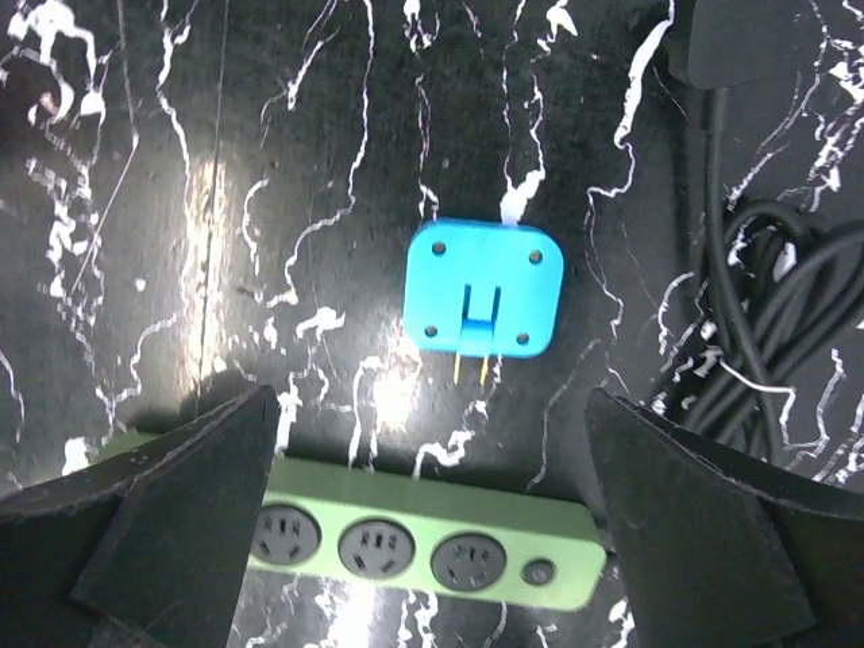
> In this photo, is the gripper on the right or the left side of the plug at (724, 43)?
left
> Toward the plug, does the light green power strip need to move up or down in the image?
up
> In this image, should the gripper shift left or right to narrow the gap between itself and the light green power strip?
right
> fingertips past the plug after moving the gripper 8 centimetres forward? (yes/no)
No.
